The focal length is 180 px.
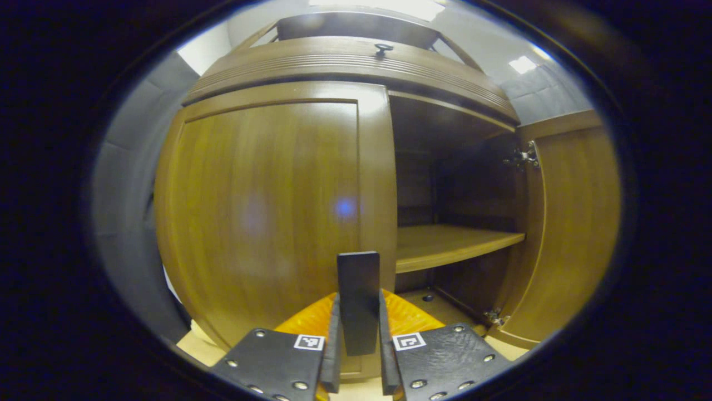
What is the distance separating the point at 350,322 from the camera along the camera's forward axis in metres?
0.112

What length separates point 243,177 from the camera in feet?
0.451

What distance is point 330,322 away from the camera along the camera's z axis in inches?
3.37

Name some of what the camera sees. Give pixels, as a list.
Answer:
- inner shelf [450,245]

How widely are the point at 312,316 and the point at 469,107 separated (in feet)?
1.146

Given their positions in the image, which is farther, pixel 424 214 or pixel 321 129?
pixel 424 214

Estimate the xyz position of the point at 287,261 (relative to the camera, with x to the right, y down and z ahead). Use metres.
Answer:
(-0.062, 0.060, 0.146)

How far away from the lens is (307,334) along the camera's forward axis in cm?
6.9

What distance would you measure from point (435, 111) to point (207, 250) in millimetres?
358

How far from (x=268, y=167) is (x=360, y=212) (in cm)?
9.5

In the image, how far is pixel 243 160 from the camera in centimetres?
13.7

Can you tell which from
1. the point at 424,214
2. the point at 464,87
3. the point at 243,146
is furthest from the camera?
the point at 424,214

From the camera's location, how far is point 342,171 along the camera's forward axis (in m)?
0.156

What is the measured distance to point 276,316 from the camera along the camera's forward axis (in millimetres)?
141

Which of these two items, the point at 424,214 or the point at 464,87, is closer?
the point at 464,87

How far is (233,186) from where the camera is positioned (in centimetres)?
13.5

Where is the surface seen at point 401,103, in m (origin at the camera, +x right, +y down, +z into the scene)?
(0.064, -0.154, 0.203)

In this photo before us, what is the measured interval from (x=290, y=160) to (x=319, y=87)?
3.87 inches
